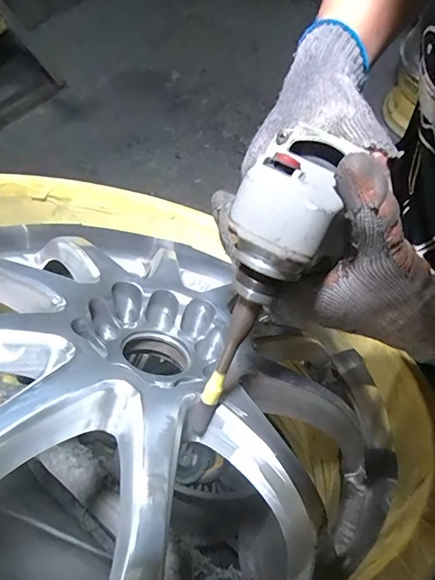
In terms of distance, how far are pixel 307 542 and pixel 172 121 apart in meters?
1.77

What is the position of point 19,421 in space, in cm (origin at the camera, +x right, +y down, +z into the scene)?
(-11.1, 7.6, 22.9)

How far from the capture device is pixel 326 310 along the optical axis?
0.25m

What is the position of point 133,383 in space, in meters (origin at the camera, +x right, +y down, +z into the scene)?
(-0.057, 0.065, 0.273)

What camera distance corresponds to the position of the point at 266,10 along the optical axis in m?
1.97

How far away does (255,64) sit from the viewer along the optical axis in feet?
6.24

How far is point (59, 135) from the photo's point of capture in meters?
1.72

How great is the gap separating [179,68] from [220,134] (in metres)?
0.43

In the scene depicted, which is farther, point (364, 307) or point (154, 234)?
point (154, 234)

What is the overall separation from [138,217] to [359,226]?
0.36 meters

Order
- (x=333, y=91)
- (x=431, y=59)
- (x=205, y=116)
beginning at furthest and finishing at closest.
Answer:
(x=205, y=116)
(x=333, y=91)
(x=431, y=59)

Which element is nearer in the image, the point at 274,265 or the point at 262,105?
the point at 274,265

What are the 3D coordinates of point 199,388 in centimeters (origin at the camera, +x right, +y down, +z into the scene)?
(-1.2, 7.3, 28.8)

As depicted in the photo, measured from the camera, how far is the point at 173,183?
5.332 ft

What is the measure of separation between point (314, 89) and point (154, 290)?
214 millimetres

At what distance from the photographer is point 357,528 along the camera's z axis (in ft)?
0.92

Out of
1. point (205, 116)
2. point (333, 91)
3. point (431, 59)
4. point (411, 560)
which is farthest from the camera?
point (205, 116)

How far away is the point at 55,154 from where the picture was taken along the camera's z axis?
5.376 feet

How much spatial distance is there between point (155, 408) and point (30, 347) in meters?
0.10

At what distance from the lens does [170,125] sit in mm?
1788

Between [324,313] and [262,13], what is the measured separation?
213.2 cm

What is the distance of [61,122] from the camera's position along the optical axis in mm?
1758

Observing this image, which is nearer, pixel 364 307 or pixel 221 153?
pixel 364 307
